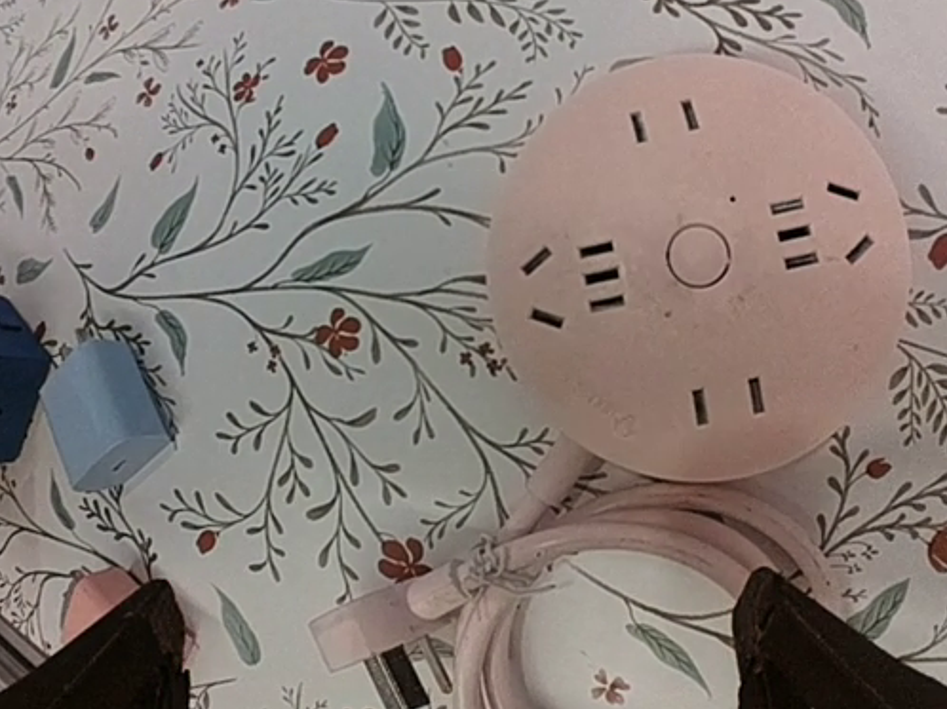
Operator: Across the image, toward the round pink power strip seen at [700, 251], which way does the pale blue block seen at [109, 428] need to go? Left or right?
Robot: Right
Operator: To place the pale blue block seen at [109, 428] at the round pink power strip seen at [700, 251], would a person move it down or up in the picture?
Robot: Up
